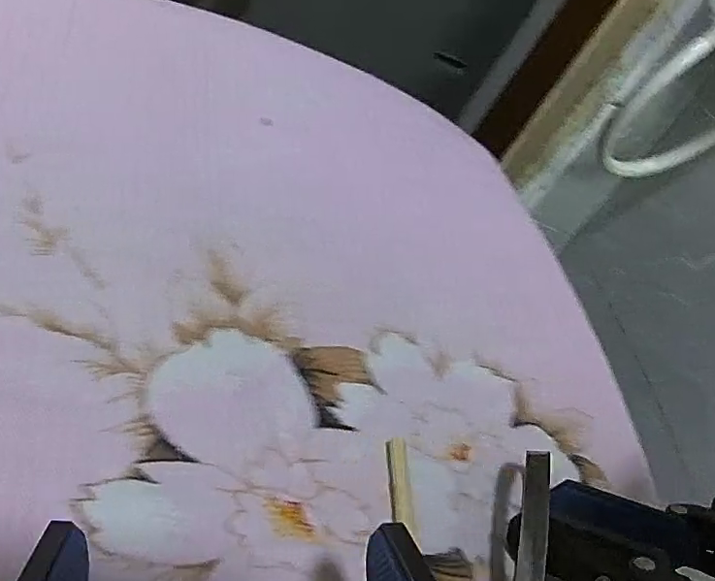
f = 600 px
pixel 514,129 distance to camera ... 0.820 m
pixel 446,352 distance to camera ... 0.225 m
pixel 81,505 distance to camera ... 0.117 m
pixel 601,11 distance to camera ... 0.690 m
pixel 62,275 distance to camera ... 0.157 m
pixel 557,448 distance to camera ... 0.219 m
